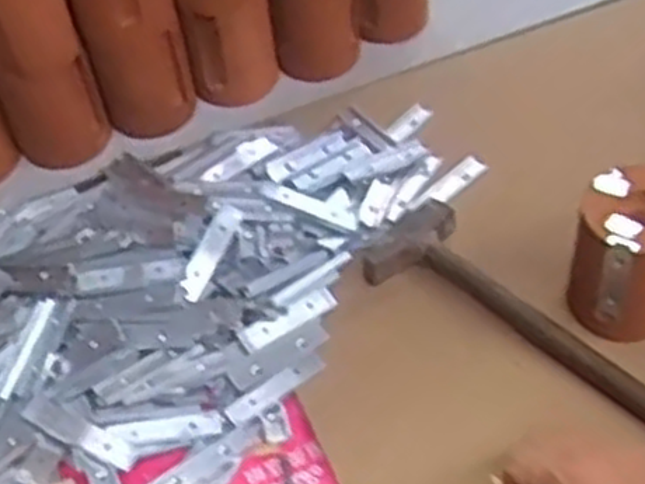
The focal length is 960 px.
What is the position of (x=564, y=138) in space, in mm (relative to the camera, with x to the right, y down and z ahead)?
(230, -97, 924)

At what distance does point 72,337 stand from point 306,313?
0.544ft

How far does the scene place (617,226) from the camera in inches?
24.13

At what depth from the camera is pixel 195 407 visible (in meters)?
0.664

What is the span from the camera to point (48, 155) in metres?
0.813

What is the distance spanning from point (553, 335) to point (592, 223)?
87 mm

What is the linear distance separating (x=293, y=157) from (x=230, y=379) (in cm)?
19.4

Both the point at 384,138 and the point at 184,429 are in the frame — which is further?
the point at 384,138

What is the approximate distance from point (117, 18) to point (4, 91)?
103mm

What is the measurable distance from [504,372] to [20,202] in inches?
16.39

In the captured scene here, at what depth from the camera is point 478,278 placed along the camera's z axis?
693 millimetres

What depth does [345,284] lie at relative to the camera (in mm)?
714

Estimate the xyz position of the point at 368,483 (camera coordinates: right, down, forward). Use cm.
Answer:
(3.0, 16.0, 62.8)

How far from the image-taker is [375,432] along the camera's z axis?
64.5cm

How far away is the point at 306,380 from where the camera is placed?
0.678m

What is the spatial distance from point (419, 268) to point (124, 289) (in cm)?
21.3

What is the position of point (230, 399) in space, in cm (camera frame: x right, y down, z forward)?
(-6.4, 11.1, 67.2)

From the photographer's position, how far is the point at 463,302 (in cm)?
68.7

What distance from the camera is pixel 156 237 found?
713 mm

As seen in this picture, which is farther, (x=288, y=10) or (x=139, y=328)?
(x=288, y=10)

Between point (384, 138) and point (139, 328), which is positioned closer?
point (139, 328)
